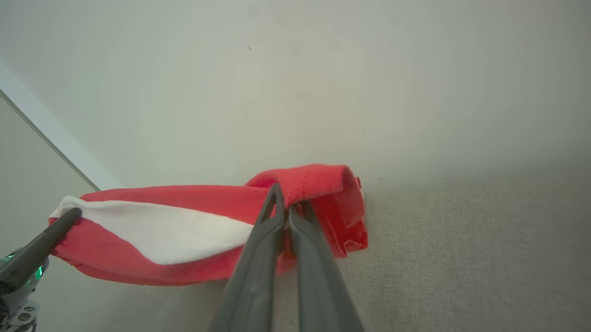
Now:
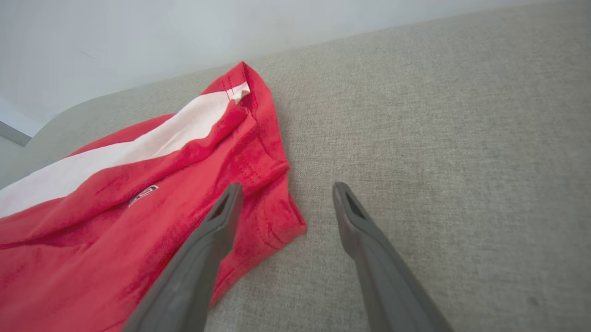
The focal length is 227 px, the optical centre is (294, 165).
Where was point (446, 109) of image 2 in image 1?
[429, 268]
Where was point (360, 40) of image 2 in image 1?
[381, 199]
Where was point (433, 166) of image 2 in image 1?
[415, 310]
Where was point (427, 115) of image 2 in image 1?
[416, 271]
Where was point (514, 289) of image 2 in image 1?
out of view
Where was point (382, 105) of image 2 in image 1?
[389, 259]
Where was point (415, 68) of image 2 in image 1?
[414, 230]
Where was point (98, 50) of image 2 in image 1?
[204, 169]
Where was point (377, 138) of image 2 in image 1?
[384, 285]
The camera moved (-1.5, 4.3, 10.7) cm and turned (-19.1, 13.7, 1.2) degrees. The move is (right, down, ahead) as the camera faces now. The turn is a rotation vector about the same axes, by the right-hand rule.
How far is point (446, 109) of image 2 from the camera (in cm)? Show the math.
Match in image 1: (429, 268)
Lens distortion: small
Without the rotation = (429, 268) rotated by (19.1, -13.7, -1.2) degrees = (357, 179)
Shift in x = 357 - 446 = -89 px
Pixels from centre = 357 - 294 = 63 px
Depth = (focal length · move right - pixels from centre · move ahead) / shift = (227 · (-1.5) - 63 · 10.7) / (-89) = (-340.5 - 674.1) / (-89) = -1014.6 / (-89) = 11.4 cm
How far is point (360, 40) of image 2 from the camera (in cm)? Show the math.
Match in image 1: (381, 199)
Lens distortion: small
Without the rotation = (381, 199) rotated by (19.1, -13.7, -1.2) degrees = (323, 121)
Shift in y = 121 - 40 = 81 px
Pixels from centre = 121 - 165 = -44 px
Depth = (focal length · move down - pixels from centre · move ahead) / shift = (227 · 4.3 - (-44) · 10.7) / 81 = (976.1 - (-470.8)) / 81 = 1446.9 / 81 = 17.9 cm
